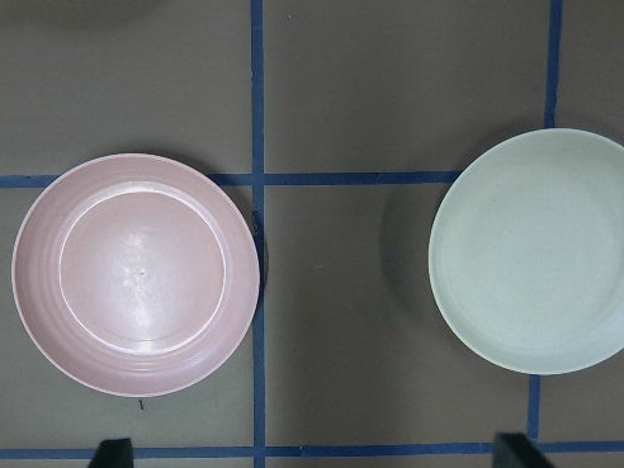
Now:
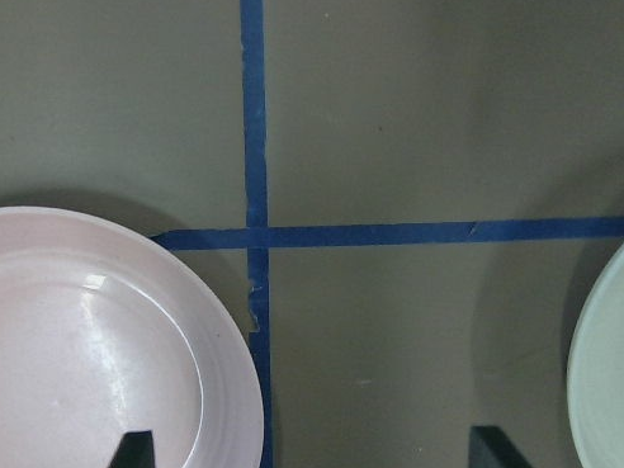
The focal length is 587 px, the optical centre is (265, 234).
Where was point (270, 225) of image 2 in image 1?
[265, 172]
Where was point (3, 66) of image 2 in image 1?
[124, 82]
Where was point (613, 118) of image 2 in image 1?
[453, 116]
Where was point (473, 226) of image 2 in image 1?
[379, 174]
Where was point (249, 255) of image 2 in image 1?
[253, 189]
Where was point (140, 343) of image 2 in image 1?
[190, 238]
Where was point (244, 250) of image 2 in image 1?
[250, 186]
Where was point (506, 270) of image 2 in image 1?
[398, 200]
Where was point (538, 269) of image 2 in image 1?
[416, 200]
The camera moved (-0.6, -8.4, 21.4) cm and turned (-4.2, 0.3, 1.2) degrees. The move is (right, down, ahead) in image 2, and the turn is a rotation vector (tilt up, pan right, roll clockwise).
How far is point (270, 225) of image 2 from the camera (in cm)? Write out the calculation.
Same point in image 1: (265, 172)
Lens distortion: small
Corrected for the turn = (265, 172) rotated by (4.2, -0.3, -1.2) degrees = (260, 128)
Disparity in y = 128 − 225 = -97 px
Pixels from centre = 128 − 234 = -106 px
Depth = (focal length × move down − pixels from centre × move ahead) ÷ disparity = (587 × (-8.4) − (-106) × 21.4) ÷ (-97) = (-4930.8 − (-2268.4)) ÷ (-97) = -2662.4 ÷ (-97) = 27.4 cm
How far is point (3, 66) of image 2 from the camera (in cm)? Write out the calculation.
Same point in image 1: (124, 82)
Lens distortion: small
Corrected for the turn = (124, 82) rotated by (4.2, -0.3, -1.2) degrees = (114, 38)
Disparity in x = 114 − 3 = 111 px
Pixels from centre = 114 − 265 = -151 px
Depth = (focal length × move right − pixels from centre × move ahead) ÷ disparity = (587 × (-0.6) − (-151) × 21.4) ÷ 111 = (-352.2 − (-3231.4)) ÷ 111 = 2879.2 ÷ 111 = 25.9 cm
